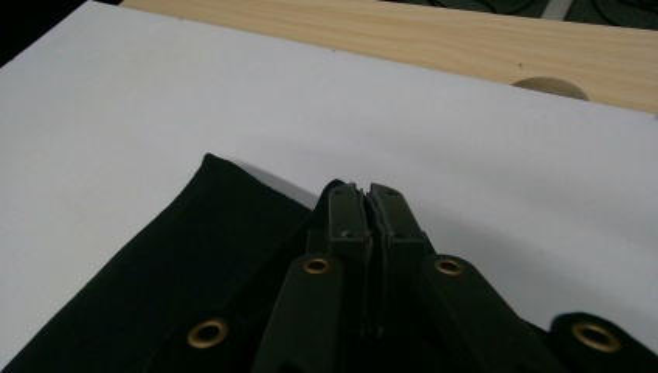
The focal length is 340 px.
<question>Which one's nearer, the point at (x=232, y=104) or the point at (x=290, y=153)?
1. the point at (x=232, y=104) 2. the point at (x=290, y=153)</question>
<answer>2</answer>
<question>Tell me the distance from the viewpoint to the point at (x=196, y=142).
1. 0.246 m 2. 0.397 m</question>
<answer>1</answer>
<question>does the point at (x=543, y=20) sit further than 0.5 m away from the lens
1. No 2. Yes</question>
<answer>1</answer>
